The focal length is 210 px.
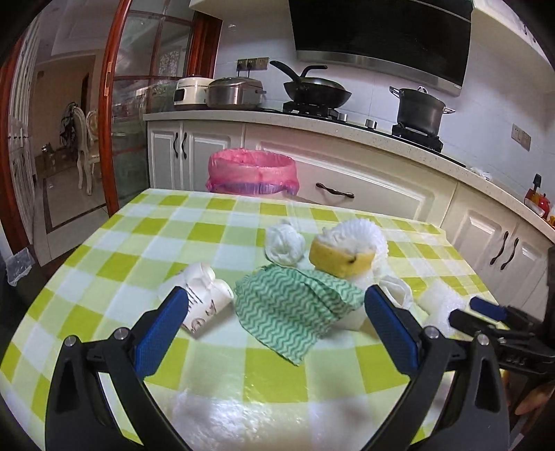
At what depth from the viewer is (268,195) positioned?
1.728 ft

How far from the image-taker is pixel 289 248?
280mm

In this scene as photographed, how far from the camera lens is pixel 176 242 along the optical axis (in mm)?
314

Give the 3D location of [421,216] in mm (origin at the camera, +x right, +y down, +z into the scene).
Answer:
(442, -36, 547)

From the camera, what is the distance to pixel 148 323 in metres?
0.075

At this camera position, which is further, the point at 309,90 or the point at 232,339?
the point at 309,90

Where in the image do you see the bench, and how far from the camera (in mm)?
(103,250), 263 mm

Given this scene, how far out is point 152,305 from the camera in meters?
0.206

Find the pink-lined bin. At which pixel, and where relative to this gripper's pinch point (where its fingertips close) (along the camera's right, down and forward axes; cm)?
(253, 170), offset (-5.5, -17.0, 35.6)

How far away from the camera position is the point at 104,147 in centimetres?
90.1

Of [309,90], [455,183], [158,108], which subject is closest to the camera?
[455,183]

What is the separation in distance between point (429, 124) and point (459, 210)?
0.351 meters

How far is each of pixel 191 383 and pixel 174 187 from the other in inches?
44.17

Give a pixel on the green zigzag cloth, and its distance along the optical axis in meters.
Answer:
(295, 305), 0.187 meters

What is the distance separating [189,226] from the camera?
0.360m

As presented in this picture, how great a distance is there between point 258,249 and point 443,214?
56.6cm

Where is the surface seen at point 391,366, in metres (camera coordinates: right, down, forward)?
(0.122, 0.147, 0.169)

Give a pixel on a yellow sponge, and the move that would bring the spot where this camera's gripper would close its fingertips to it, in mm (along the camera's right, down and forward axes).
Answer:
(342, 258), offset (61, -6, 61)

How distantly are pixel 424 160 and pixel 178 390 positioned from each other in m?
0.672

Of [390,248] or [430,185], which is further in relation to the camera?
[430,185]

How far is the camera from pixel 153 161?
43.29 inches
